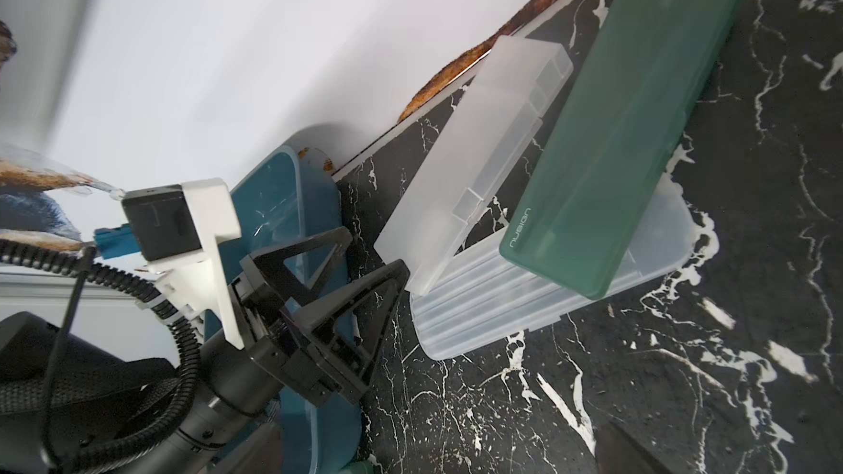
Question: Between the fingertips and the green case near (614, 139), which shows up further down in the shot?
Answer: The fingertips.

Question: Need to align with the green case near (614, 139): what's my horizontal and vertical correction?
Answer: 0.104 m right; 0.059 m up.

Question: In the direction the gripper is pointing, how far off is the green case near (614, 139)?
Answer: 0.141 m.

